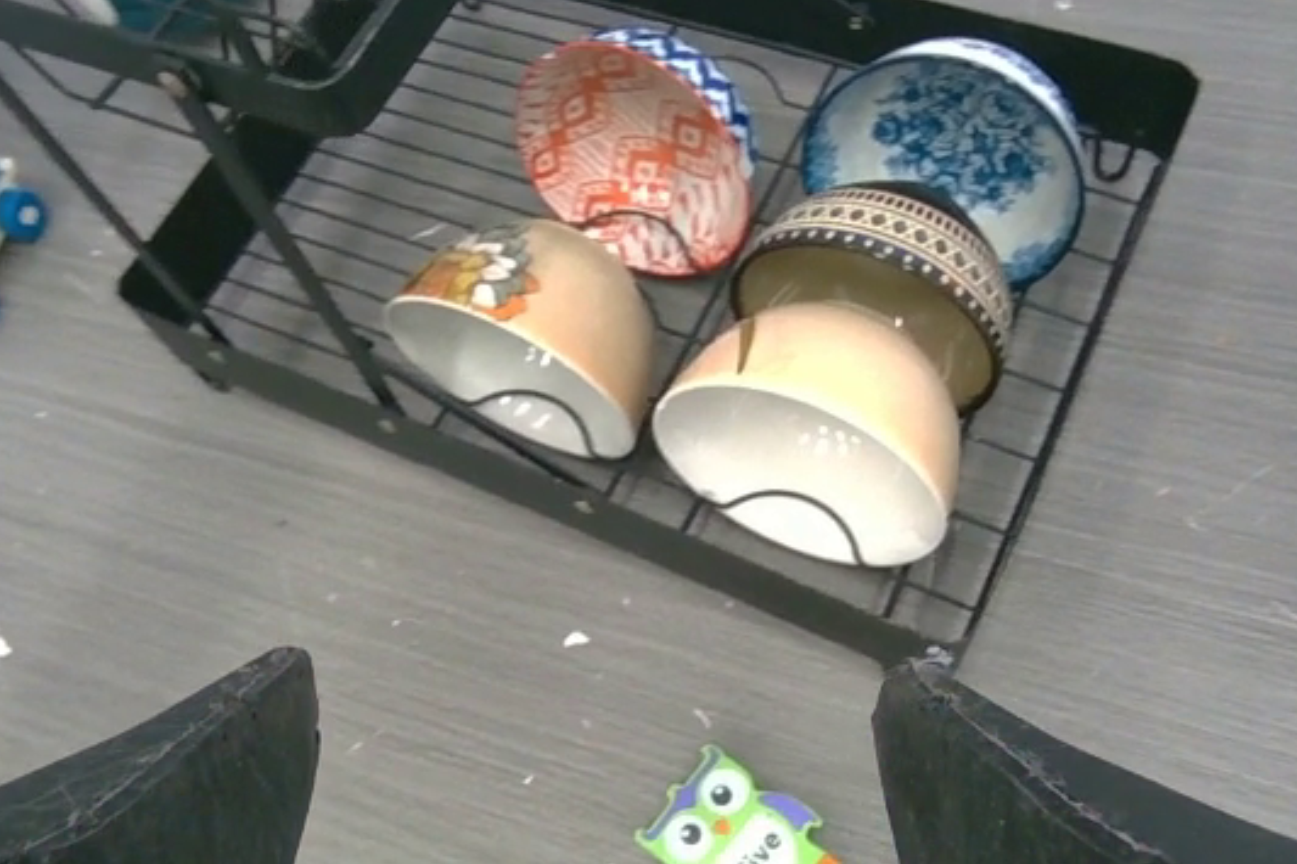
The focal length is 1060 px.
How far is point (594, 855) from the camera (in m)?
0.424
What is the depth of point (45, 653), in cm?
49.4
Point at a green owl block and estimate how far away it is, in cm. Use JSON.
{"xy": [731, 833], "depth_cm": 40.1}
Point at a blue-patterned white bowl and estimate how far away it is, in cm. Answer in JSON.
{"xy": [653, 42], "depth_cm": 42.2}
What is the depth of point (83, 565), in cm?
50.8
